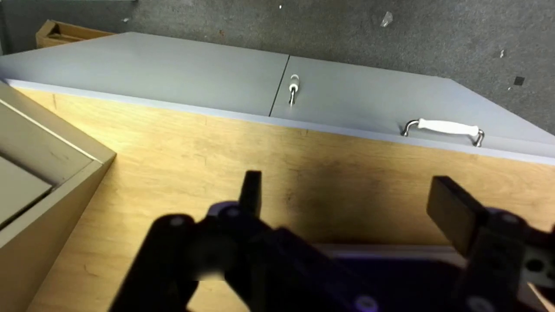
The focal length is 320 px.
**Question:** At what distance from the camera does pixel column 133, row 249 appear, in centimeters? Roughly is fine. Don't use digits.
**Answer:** fifty-three centimetres

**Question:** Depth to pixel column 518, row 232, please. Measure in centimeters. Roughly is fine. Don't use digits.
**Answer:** eleven centimetres

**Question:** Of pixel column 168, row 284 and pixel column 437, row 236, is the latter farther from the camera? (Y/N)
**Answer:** Y

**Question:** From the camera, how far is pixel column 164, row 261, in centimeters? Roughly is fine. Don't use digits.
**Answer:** ten centimetres

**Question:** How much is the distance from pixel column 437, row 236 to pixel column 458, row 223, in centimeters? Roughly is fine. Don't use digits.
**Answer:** forty-two centimetres

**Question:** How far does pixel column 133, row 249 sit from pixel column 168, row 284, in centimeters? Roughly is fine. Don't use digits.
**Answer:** fifty centimetres

